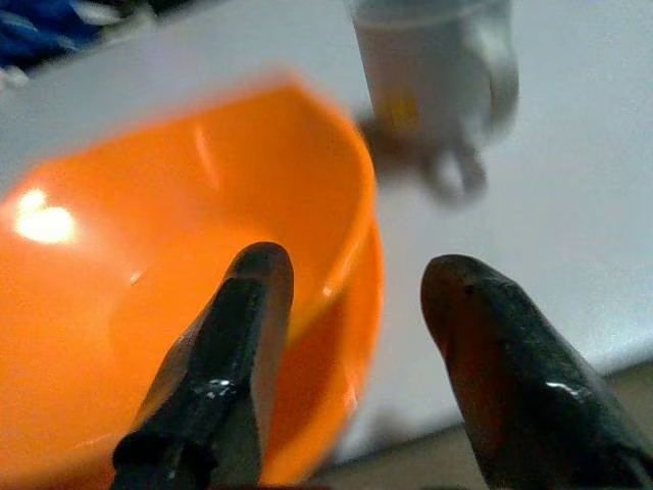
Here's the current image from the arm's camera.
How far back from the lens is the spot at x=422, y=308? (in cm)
About 10.0 cm from the camera.
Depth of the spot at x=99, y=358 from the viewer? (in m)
I'd estimate 0.184 m.
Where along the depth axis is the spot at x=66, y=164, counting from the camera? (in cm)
Roughly 20.9 cm.
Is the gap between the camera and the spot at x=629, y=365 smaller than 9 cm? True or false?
False.
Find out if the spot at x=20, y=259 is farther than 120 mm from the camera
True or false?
True.
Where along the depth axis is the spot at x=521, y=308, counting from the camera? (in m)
Approximately 0.070 m.
